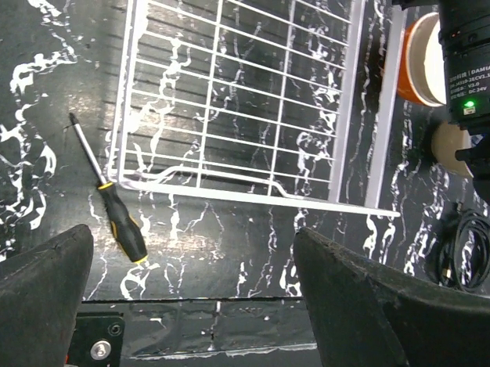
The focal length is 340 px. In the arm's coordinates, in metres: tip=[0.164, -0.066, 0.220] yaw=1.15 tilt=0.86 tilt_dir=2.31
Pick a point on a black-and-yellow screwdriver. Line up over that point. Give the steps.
Black-and-yellow screwdriver: pixel (126, 230)
Spot straight below the gripper: (108, 190)
Offset right in the picture ≈ 0.015 m
Offset up in the picture ≈ -0.038 m
Picture right, in the arm's axes = (cos(yaw), sin(yaw)) = (cos(1.15), sin(1.15)) = (0.408, 0.913)
Picture up, in the arm's axes = (-sin(yaw), cos(yaw)) = (-0.913, 0.408)
Move = offset right × picture right + offset up × picture up = 0.015 × (0.408, 0.913) + (-0.038) × (-0.913, 0.408) = (0.041, -0.002) m
New position = tip + move = (0.164, -0.066) + (0.041, -0.002) = (0.205, -0.068) m
Distance to move = √(0.041² + (-0.002)²) = 0.041 m
Lined up already (within 0.02 m)? 0.041 ≥ 0.02, so no
